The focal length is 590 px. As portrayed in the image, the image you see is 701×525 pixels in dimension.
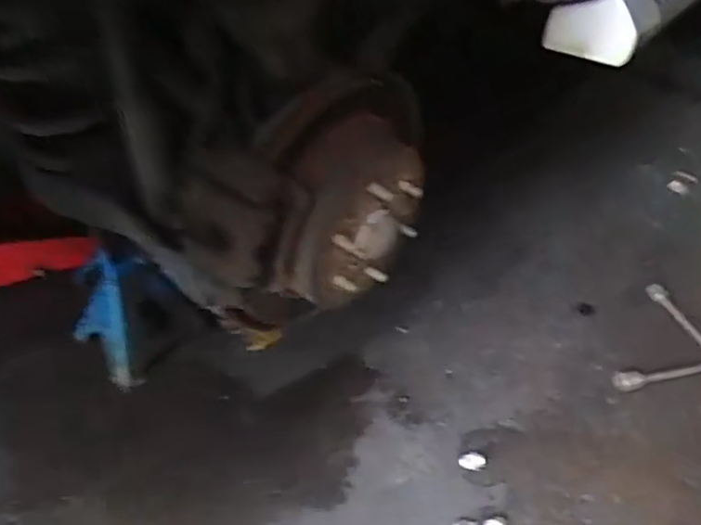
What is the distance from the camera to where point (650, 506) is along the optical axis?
0.90 metres

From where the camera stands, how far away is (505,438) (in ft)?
3.21

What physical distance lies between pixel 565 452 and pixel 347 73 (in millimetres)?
702

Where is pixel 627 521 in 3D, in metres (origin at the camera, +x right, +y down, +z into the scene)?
(0.412, 0.386, 0.881)

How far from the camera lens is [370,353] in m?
1.10

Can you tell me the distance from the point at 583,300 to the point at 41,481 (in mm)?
1058

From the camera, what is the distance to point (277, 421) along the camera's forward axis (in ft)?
3.24

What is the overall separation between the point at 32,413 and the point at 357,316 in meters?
0.58

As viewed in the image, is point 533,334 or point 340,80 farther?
point 533,334

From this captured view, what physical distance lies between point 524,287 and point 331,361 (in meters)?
0.45

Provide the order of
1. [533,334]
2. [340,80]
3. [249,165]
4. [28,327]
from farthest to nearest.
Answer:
[533,334], [28,327], [340,80], [249,165]

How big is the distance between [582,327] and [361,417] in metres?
0.51

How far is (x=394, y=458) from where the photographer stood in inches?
37.19

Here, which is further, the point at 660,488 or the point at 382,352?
the point at 382,352

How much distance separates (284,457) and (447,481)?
257mm

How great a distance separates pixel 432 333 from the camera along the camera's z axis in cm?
113.7

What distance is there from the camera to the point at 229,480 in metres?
0.89

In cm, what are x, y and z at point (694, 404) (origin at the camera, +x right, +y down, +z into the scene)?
(60.1, 25.0, 103.7)

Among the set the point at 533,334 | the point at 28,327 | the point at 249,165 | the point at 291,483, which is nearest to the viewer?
the point at 249,165

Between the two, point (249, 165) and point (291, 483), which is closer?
point (249, 165)

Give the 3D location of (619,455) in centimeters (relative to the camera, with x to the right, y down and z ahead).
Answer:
(43.7, 31.4, 96.0)

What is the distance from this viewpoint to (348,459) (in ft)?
3.09

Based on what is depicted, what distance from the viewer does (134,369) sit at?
1.00 m
